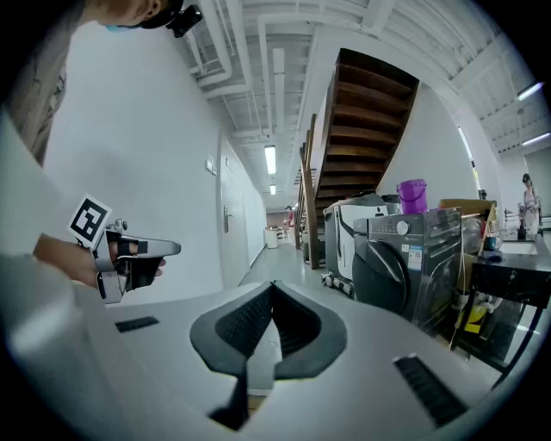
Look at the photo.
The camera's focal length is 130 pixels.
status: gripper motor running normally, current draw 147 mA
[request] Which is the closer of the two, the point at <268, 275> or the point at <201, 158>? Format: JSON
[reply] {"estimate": "point at <201, 158>"}
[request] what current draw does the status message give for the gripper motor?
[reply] 147 mA
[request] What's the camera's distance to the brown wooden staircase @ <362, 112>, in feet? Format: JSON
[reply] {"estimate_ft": 3.7}
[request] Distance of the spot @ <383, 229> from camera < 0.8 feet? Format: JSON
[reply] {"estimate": false}
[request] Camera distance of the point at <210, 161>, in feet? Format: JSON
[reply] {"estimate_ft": 4.0}
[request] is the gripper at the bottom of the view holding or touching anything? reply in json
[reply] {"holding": null, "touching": null}
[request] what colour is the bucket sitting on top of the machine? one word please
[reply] purple
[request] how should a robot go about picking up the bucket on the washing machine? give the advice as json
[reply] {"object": "bucket", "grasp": "pinch the rim or lift by the handle if it has one", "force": "gentle, so the plastic doesn't bend", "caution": "keep it upright in case there's something inside"}
